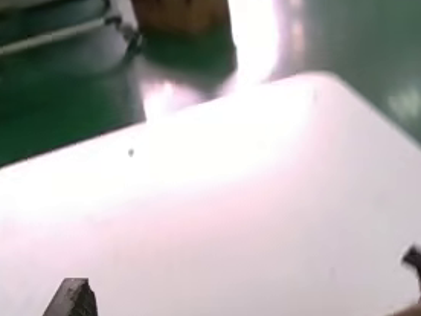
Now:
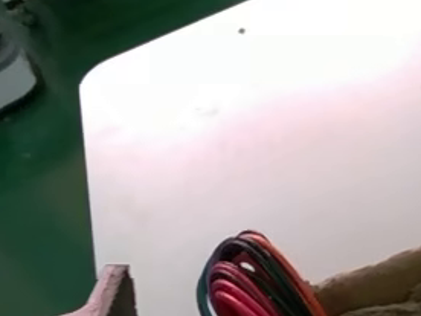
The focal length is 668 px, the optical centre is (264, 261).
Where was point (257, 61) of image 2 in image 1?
[144, 181]
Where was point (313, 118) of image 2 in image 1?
[193, 234]
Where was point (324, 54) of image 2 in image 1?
[202, 179]
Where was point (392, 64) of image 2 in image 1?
[259, 193]
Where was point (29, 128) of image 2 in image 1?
out of view
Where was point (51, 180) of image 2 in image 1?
out of view
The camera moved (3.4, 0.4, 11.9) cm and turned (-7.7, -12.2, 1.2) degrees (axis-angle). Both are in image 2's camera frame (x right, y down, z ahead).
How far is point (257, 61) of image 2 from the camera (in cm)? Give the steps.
In image 1: (144, 181)
Lens distortion: small
Corrected for the turn = (144, 181) rotated by (7.7, 12.2, -1.2) degrees = (284, 91)
Shift in y = 91 − 61 = 30 px
Pixels from centre = 91 − 261 = -170 px
Depth = (focal length × move down − pixels from centre × move ahead) / shift = (668 × 0.4 − (-170) × 11.9) / 30 = (267.2 − (-2023)) / 30 = 2290.2 / 30 = 76.3 cm
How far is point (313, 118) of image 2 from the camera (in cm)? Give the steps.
In image 1: (193, 234)
Lens distortion: small
Corrected for the turn = (193, 234) rotated by (7.7, 12.2, -1.2) degrees = (334, 143)
Shift in y = 143 − 118 = 25 px
Pixels from centre = 143 − 261 = -118 px
Depth = (focal length × move down − pixels from centre × move ahead) / shift = (668 × 0.4 − (-118) × 11.9) / 25 = (267.2 − (-1404.2)) / 25 = 1671.4 / 25 = 66.9 cm
